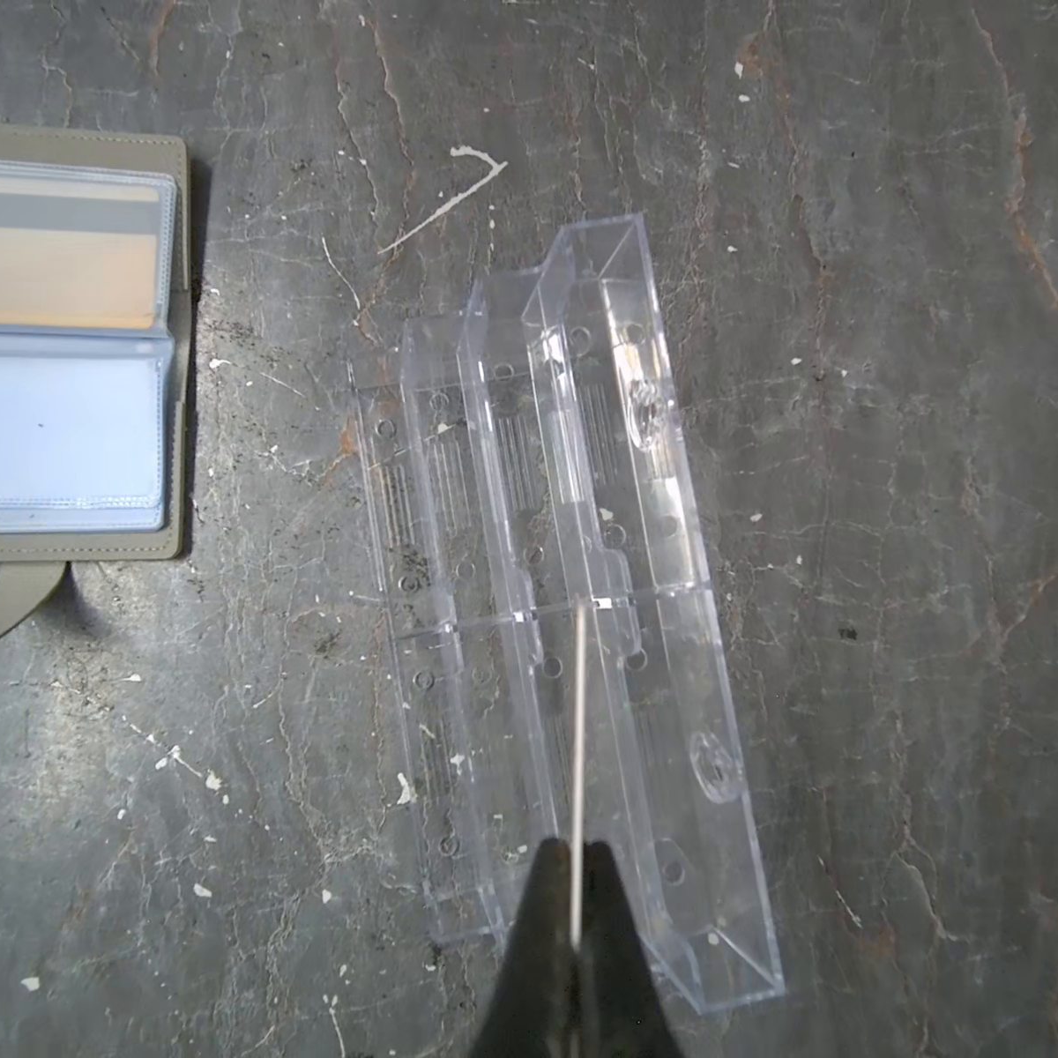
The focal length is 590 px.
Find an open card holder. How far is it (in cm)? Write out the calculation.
Pixel: (40, 548)
Edge pixels: (23, 619), (46, 128)
Size in the image = √((46 - 23)² + (619 - 128)²) = 492 px
Physical size ≈ 17.8 cm
Distance = focal length × physical size / size in the image = 590 × 17.8 / 492 = 21.3 cm
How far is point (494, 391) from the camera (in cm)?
25.3
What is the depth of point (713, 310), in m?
0.27
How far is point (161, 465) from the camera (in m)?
0.23
